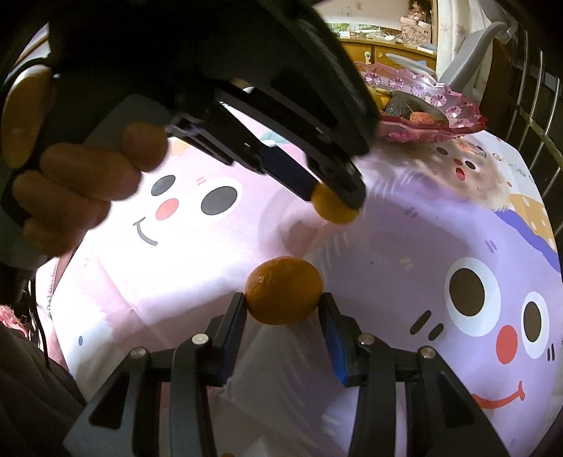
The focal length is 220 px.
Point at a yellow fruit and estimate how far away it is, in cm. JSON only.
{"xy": [284, 289], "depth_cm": 10.6}
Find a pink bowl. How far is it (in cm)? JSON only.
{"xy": [390, 126], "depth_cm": 14.2}
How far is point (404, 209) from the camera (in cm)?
16.7
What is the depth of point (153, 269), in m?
0.18
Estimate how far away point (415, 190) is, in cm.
17.6
